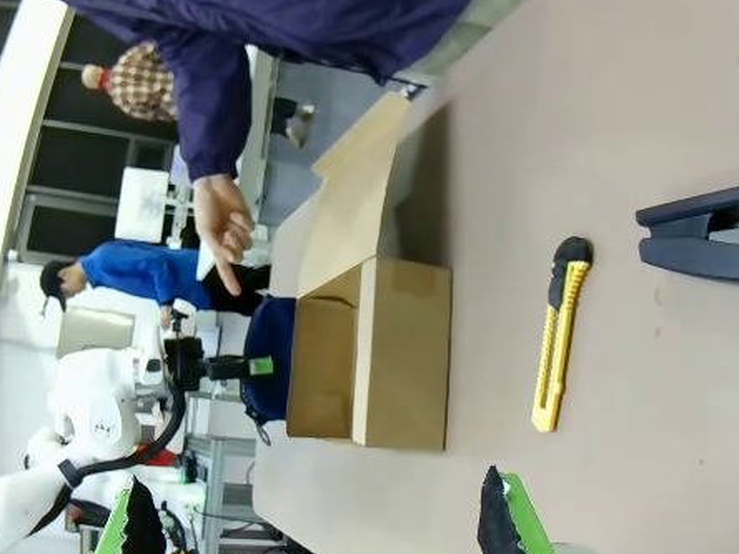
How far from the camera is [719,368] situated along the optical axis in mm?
312

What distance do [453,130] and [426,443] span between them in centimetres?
33.0

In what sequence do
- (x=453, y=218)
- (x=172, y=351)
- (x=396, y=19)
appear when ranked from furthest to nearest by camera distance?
(x=172, y=351)
(x=396, y=19)
(x=453, y=218)

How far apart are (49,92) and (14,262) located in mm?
2022

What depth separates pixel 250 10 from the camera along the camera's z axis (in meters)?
0.669

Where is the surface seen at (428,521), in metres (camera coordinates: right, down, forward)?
(0.063, 0.242, 0.570)

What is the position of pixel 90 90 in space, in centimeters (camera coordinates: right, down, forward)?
(-318.0, -221.9, 631.3)

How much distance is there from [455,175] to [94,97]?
269.18 inches

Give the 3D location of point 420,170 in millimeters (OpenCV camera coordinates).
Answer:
(61, -126, 713)

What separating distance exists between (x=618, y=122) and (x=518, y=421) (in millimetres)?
248

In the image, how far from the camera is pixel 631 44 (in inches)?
16.03

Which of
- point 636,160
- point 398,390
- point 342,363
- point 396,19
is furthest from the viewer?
point 342,363

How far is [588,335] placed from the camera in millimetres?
423

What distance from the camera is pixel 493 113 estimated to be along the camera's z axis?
58.1 cm

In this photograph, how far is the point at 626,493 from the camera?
14.11 inches

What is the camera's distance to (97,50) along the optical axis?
628.3 centimetres

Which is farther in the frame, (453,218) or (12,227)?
(12,227)

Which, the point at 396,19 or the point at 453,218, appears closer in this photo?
the point at 453,218

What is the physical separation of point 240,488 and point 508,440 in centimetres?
209.5

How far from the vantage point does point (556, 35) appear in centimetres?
49.4

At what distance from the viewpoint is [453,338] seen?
0.591m

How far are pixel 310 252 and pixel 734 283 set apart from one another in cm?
56.8

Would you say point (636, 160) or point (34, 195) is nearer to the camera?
point (636, 160)
